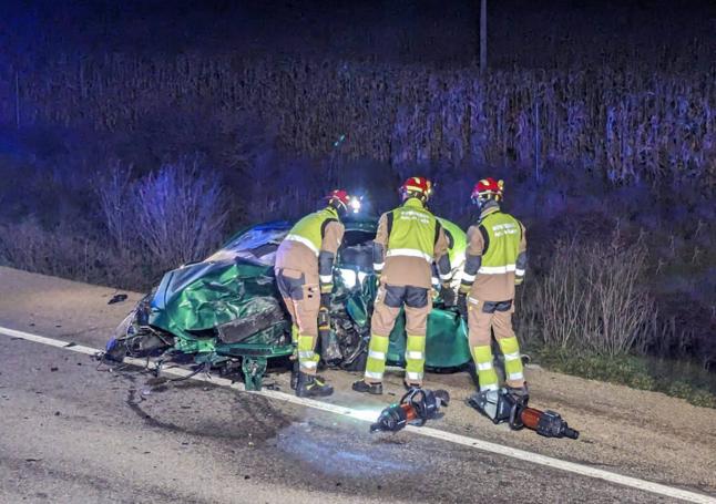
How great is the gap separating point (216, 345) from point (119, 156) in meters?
11.9

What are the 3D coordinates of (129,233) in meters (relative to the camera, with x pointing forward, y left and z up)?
(13.33, 3.33, 0.27)

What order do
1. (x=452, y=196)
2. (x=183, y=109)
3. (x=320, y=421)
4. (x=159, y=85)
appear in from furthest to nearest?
1. (x=159, y=85)
2. (x=183, y=109)
3. (x=452, y=196)
4. (x=320, y=421)

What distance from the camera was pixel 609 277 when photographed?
939 centimetres

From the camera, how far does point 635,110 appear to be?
1653 cm

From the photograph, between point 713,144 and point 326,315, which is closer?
point 326,315

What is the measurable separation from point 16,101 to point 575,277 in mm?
18596

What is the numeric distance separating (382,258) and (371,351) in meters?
0.75

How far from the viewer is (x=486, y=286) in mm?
7129

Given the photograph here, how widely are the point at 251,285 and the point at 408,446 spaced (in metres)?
2.30

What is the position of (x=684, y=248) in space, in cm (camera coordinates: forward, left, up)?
(1296, -462, 5)

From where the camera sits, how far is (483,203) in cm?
729

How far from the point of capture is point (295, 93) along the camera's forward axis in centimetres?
2058

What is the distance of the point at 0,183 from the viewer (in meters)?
18.8

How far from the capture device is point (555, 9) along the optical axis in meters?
34.1

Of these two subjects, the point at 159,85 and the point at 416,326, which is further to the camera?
the point at 159,85

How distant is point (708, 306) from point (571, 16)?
79.4ft

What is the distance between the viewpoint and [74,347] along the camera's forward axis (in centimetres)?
853

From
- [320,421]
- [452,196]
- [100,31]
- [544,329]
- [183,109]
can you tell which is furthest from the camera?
[100,31]

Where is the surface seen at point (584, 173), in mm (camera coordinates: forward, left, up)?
(16203, -4012, 1393)

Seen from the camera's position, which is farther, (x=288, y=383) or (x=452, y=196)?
(x=452, y=196)

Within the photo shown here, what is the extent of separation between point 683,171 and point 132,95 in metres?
13.3

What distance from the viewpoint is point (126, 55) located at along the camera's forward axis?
79.7 ft
